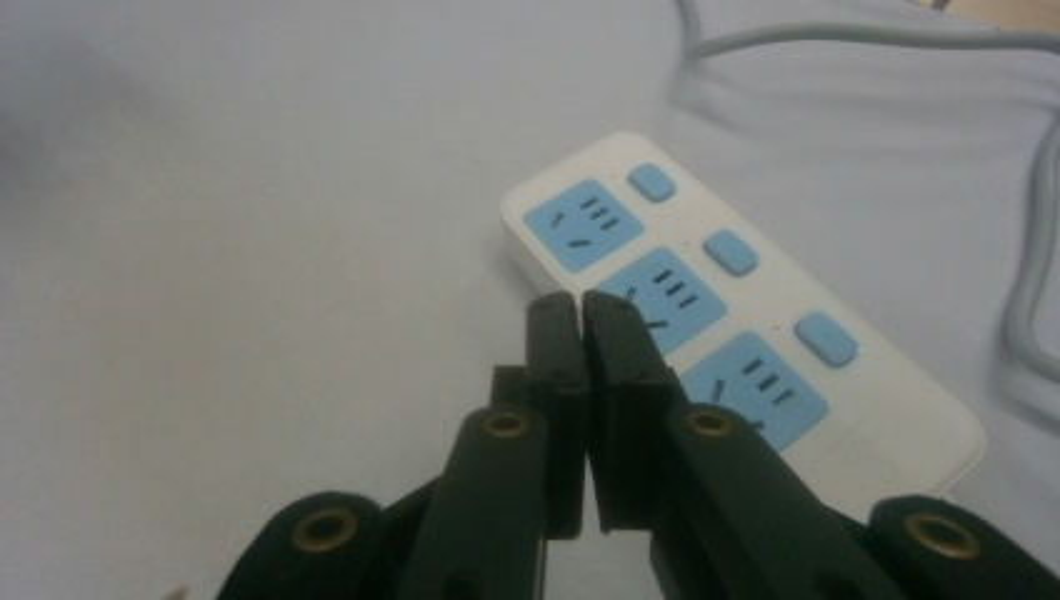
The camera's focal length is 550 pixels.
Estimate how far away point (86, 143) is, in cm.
29.4
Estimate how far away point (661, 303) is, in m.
0.18
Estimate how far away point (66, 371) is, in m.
0.22
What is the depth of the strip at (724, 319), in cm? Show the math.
Real size ≈ 16.4 cm
Endpoints: (542, 173), (941, 492)
Size in the image = √((941 − 542)² + (492 − 173)²) = 511 px
Distance from the camera = focal length × real size ÷ size in the image = 550 × 16.4 ÷ 511 = 17.7 cm
